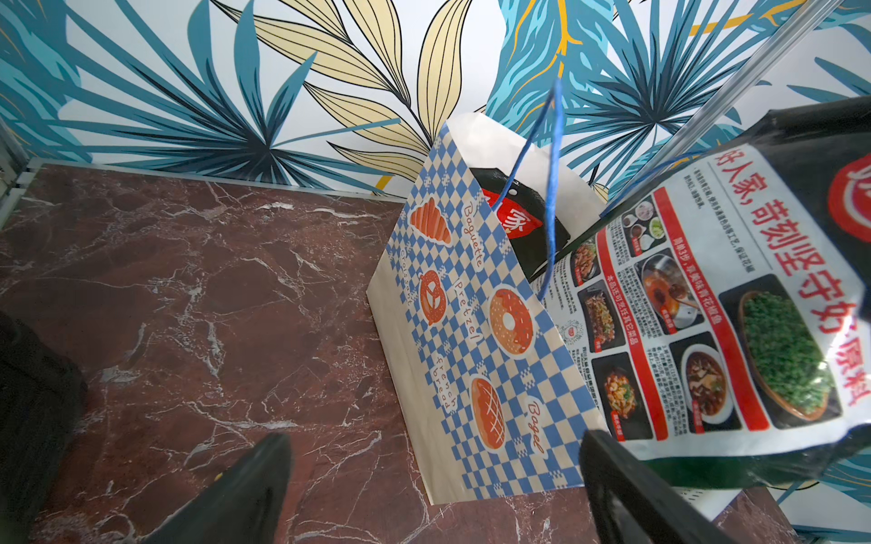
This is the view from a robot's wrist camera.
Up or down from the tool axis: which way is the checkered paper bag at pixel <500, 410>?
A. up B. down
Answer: B.
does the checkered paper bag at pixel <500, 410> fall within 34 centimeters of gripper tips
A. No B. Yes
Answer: B.
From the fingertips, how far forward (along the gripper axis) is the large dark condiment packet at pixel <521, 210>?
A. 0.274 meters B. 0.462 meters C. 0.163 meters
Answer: A.
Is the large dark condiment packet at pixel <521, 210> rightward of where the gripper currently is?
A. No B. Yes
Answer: B.
